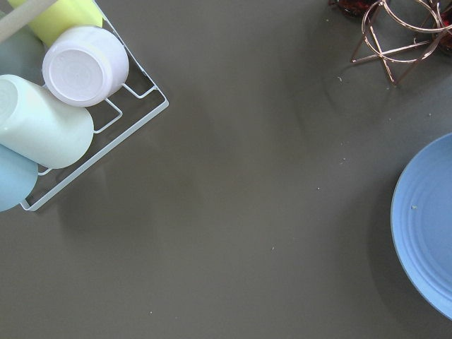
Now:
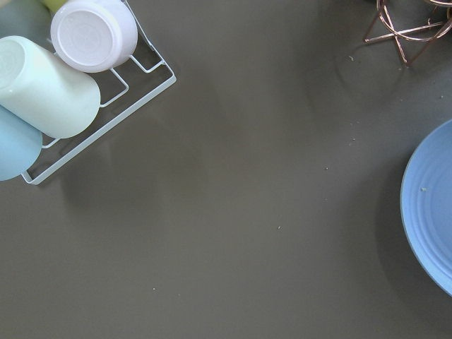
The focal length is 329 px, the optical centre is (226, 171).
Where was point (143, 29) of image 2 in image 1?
[135, 56]
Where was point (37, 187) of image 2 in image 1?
[34, 213]
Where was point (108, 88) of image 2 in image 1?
[102, 114]
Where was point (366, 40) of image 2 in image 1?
[354, 61]
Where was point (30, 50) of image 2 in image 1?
[22, 89]
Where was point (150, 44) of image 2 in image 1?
[142, 70]
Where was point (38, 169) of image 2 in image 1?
[36, 196]
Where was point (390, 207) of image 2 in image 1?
[382, 225]
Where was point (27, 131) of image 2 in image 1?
[22, 163]
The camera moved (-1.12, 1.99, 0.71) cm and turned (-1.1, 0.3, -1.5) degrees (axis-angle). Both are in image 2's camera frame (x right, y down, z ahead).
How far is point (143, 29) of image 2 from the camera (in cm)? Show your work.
In image 1: (135, 56)
Lens distortion: small
Corrected for the turn = (135, 56) rotated by (1.1, -0.3, 1.5) degrees = (136, 46)
Shift in y = 46 - 29 = 17 px
Pixels from centre = 46 - 171 = -125 px
Depth = (focal length · move down - pixels from centre · move ahead) / shift = (329 · 1.99 - (-125) · 0.71) / 17 = (654.71 - (-88.75)) / 17 = 743.46 / 17 = 43.7 cm
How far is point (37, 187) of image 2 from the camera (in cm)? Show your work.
In image 1: (34, 213)
Lens distortion: small
Corrected for the turn = (34, 213) rotated by (1.1, -0.3, 1.5) degrees = (31, 202)
Shift in y = 202 - 187 = 15 px
Pixels from centre = 202 - 171 = 31 px
Depth = (focal length · move down - pixels from centre · move ahead) / shift = (329 · 1.99 - 31 · 0.71) / 15 = (654.71 - 22.01) / 15 = 632.7 / 15 = 42.2 cm
